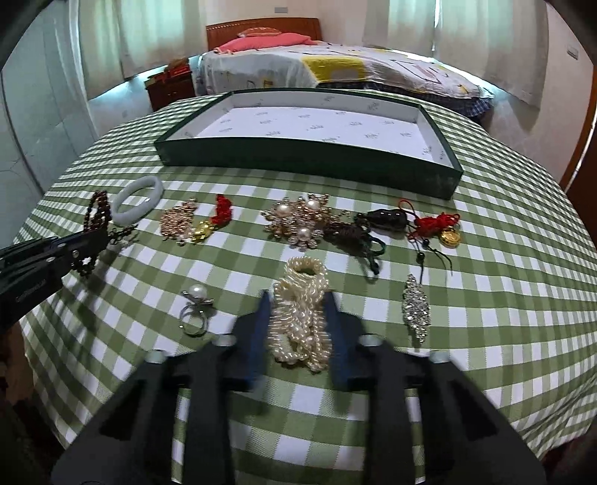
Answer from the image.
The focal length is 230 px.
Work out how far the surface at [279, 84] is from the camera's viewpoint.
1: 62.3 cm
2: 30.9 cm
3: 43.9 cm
1
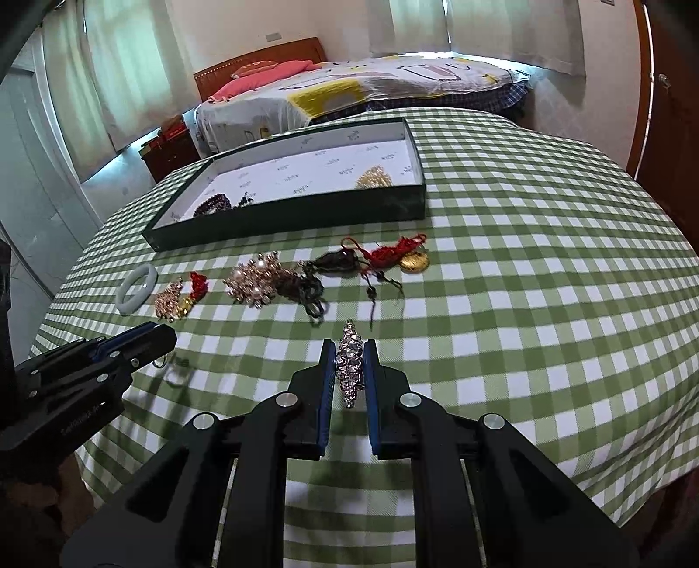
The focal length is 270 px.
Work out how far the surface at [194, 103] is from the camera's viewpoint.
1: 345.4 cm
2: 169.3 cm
2
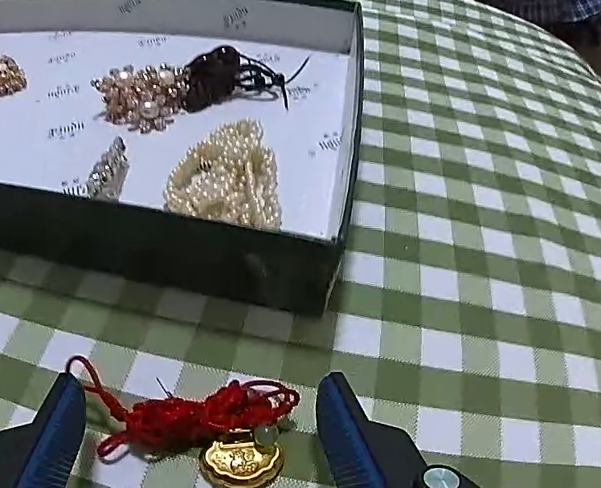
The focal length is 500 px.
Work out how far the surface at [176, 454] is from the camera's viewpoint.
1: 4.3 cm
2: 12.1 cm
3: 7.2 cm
2
